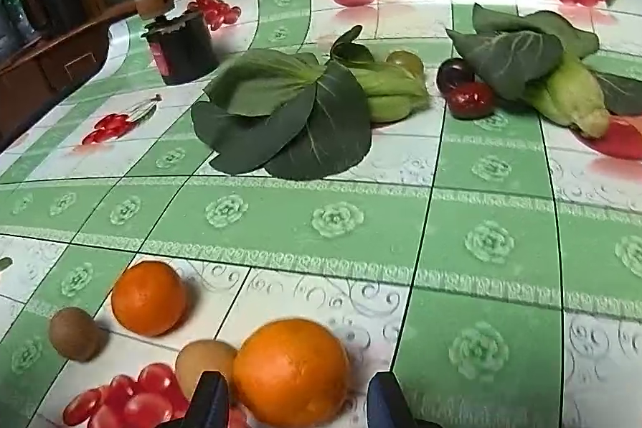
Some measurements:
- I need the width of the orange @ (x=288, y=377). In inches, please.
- Best guess: 1.3 inches.
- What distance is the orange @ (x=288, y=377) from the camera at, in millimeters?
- Roughly 118 millimeters.
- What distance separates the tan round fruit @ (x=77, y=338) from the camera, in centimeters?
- Somewhere near 16.6 centimeters.
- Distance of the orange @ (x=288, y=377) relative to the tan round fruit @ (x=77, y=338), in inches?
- Approximately 3.9 inches.
